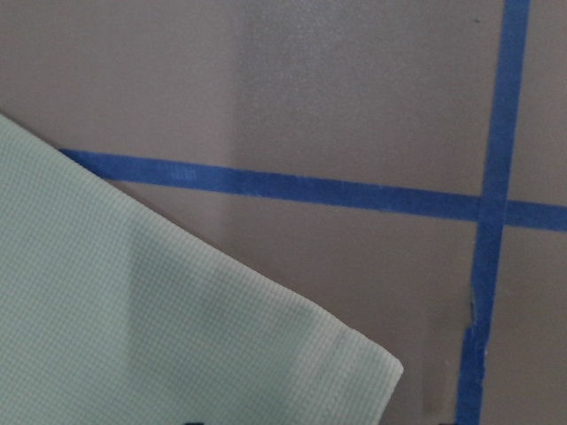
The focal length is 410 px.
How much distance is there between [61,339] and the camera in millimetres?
160

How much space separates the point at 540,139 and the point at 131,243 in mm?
164

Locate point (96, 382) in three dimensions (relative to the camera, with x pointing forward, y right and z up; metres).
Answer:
(0.158, -0.073, -0.067)

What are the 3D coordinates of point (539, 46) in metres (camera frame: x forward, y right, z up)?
(0.159, 0.099, 0.064)

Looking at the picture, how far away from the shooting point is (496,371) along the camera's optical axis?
0.16 metres

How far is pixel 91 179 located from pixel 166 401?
91 mm

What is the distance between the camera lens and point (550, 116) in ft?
0.52

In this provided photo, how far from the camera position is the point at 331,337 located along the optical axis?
155 mm

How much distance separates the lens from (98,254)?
6.30 inches

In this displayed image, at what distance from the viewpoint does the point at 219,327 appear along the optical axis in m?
0.16

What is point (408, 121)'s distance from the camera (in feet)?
0.52

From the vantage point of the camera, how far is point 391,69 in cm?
15.9

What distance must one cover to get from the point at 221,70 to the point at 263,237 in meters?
0.07

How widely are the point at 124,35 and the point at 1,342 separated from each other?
0.13 m

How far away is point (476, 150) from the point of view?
159 mm

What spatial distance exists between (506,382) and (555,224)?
6.4 cm

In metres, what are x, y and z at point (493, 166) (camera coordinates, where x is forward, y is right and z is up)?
(0.159, 0.081, 0.018)

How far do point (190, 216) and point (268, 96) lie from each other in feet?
0.18
